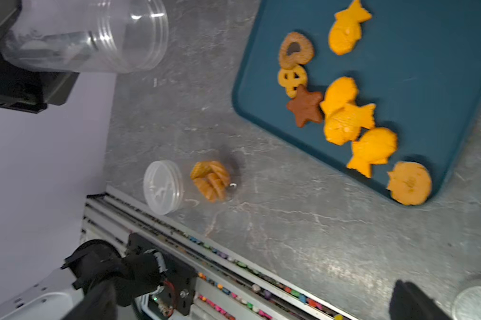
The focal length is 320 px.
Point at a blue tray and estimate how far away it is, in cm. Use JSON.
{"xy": [420, 63], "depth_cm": 34.4}
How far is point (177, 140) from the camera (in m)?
0.593
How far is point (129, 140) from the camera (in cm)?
69.9
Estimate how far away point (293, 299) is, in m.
0.429
